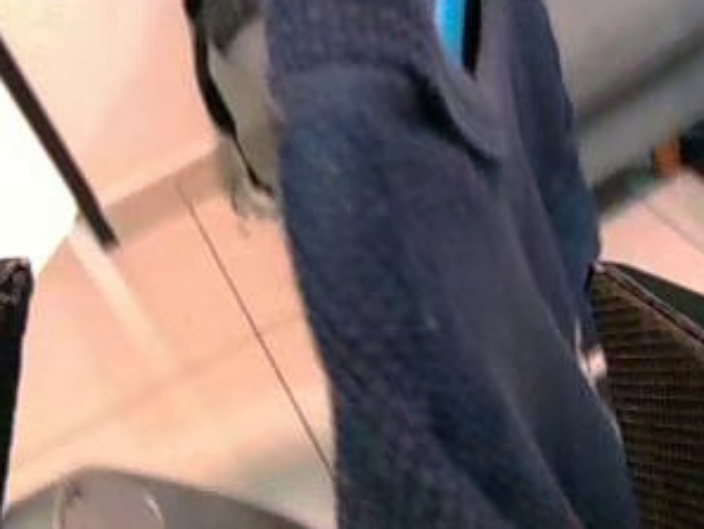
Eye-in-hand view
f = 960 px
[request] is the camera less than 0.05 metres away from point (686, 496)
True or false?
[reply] False.
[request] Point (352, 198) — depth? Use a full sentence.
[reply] In this image, the depth of point (352, 198) is roughly 0.086 metres.
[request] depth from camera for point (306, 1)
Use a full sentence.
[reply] In this image, the depth of point (306, 1) is roughly 0.088 metres.
